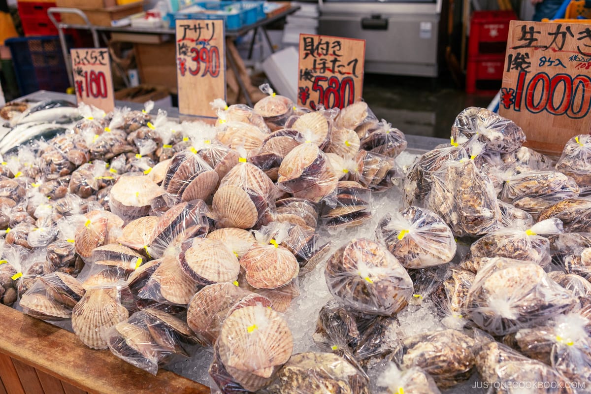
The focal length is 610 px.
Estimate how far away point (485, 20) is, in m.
3.88
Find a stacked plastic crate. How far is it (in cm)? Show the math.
Location: (487, 50)
Opposite edges: (479, 92), (494, 11)
Span in the image = sqrt((494 - 479)**2 + (92 - 11)**2) = 82 px
True span ~ 54.1 cm
Depth = focal length * true span / span in the image = 610 * 54.1 / 82 = 402.5 cm
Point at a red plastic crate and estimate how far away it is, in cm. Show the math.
Location: (489, 32)
Opposite edges: (470, 56), (509, 11)
Span in the image = sqrt((509 - 470)**2 + (56 - 11)**2) = 60 px
True span ~ 38.5 cm
Depth = focal length * true span / span in the image = 610 * 38.5 / 60 = 391.4 cm
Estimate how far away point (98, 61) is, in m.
2.38
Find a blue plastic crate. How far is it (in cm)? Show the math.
Location: (39, 63)
Opposite edges: (17, 38), (64, 91)
Span in the image = sqrt((64 - 17)**2 + (91 - 38)**2) = 71 px
True span ~ 46.4 cm
Depth = focal length * true span / span in the image = 610 * 46.4 / 71 = 398.6 cm
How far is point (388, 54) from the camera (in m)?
4.30
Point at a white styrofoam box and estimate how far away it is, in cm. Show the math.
Location: (283, 71)
Opposite edges: (280, 50), (286, 97)
Span in the image = sqrt((286 - 280)**2 + (97 - 50)**2) = 47 px
True span ~ 27.8 cm
Depth = focal length * true span / span in the image = 610 * 27.8 / 47 = 360.8 cm
